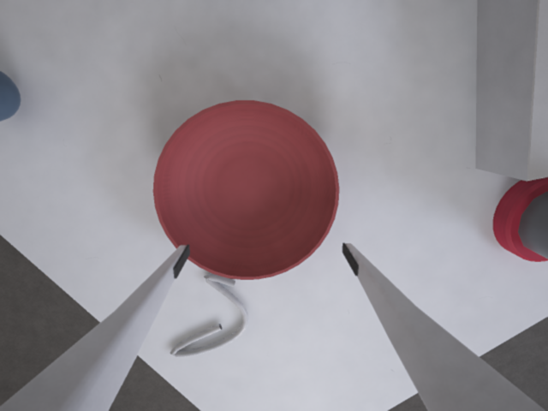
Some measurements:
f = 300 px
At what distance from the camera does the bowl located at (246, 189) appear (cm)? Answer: 28.6
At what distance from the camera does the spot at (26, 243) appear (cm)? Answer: 29.4
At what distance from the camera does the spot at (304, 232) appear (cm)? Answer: 28.3
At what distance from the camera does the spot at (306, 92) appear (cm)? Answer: 26.8
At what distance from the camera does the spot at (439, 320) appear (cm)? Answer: 34.5
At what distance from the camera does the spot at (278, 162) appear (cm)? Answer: 28.0
